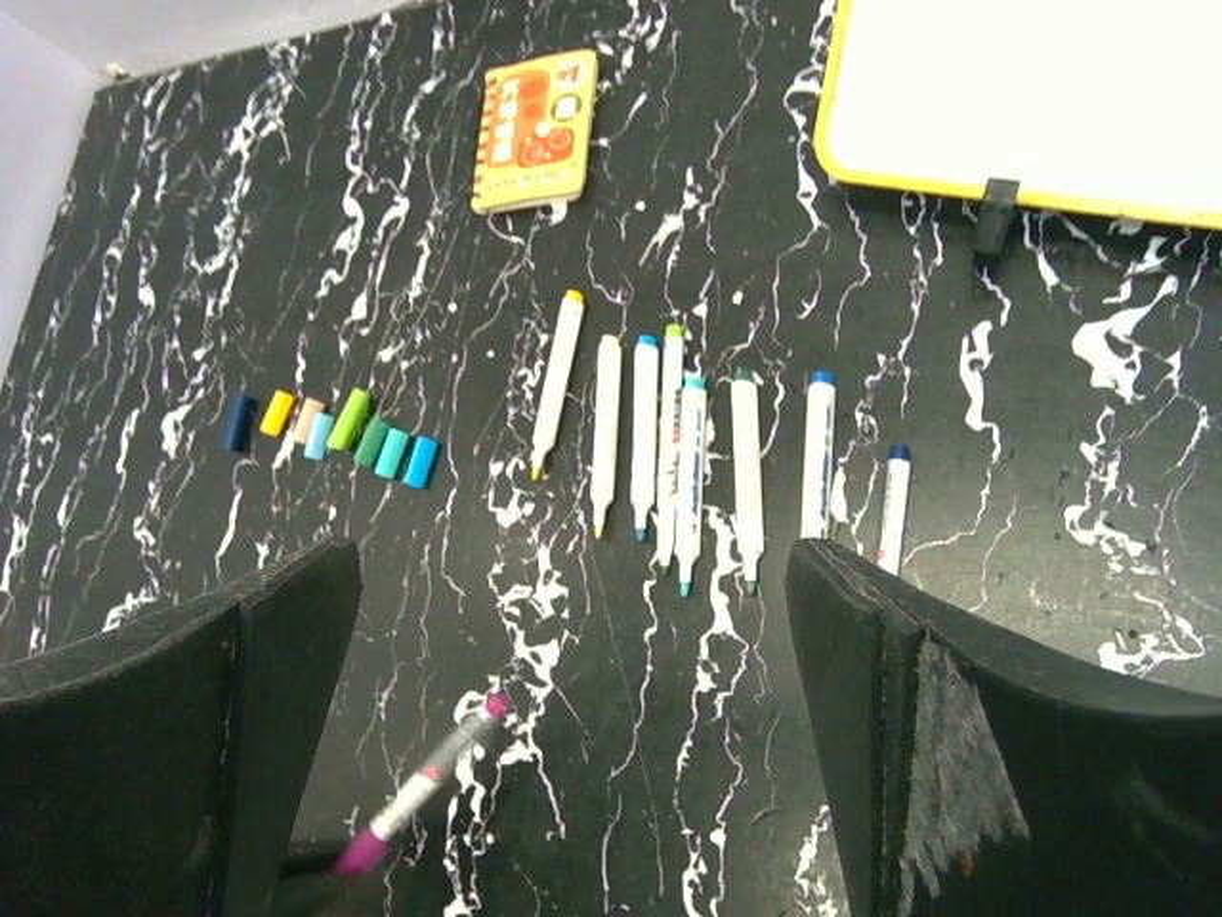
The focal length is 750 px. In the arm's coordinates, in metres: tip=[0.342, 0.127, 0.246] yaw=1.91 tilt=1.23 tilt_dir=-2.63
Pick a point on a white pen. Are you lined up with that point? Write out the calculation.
White pen: pixel (575, 304)
Where the gripper would land if lowered straight down: (801, 636)
Gap right in the picture ≈ -0.110 m
Gap up in the picture ≈ 0.190 m
Picture right, in the arm's axes = (cos(yaw), sin(yaw)) = (cos(1.91), sin(1.91)) = (-0.333, 0.943)
Picture up, in the arm's axes = (-sin(yaw), cos(yaw)) = (-0.943, -0.333)
Move = gap right * picture right + gap up * picture up = -0.110 * (-0.333, 0.943) + 0.190 * (-0.943, -0.333) = (-0.143, -0.167) m
Goal = tip + move = (0.342, 0.127) + (-0.143, -0.167) = (0.199, -0.040) m
Distance to move = sqrt((-0.143)^2 + (-0.167)^2) = 0.220 m
Lined up (within 0.02 m)? 0.220 >= 0.02, so no
